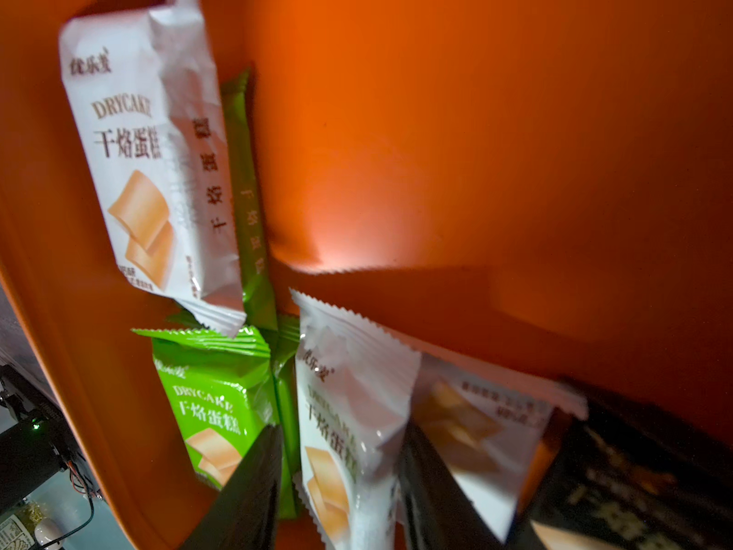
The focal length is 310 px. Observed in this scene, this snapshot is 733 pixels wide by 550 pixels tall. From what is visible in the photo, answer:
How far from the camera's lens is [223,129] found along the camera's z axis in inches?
3.11

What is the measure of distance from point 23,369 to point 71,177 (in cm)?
38.5

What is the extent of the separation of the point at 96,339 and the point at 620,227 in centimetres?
15.3

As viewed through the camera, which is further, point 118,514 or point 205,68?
point 118,514

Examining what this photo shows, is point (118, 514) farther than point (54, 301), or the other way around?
point (118, 514)

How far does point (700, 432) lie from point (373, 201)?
0.311ft

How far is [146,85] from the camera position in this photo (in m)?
0.068

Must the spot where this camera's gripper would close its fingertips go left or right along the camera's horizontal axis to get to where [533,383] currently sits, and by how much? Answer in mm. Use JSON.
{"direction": "right", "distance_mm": 54}

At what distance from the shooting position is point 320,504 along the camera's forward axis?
10.6 centimetres

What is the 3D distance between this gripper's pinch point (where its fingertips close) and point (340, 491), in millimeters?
14

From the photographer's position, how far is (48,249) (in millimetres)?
82

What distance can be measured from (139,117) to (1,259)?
54 mm

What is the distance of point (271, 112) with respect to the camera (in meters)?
0.093

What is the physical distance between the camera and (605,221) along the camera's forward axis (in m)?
0.075

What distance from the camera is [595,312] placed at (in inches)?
3.23

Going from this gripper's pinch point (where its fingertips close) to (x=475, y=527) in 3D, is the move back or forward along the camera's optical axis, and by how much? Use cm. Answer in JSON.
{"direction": "back", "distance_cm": 3.2}

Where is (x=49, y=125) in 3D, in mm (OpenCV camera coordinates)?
(-90, -39, 78)

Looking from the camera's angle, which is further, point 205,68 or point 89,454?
point 89,454

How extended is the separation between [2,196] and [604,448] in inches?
6.57

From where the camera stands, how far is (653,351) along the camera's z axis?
0.265 ft

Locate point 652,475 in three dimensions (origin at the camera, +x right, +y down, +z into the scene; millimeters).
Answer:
(65, 43, 79)

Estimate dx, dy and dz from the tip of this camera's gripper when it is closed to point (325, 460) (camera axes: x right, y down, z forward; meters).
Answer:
(-0.004, 0.007, 0.005)

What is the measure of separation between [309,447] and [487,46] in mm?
118

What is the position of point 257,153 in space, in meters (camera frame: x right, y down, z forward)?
(-0.037, -0.038, 0.100)

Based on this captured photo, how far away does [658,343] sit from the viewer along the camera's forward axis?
0.261 ft
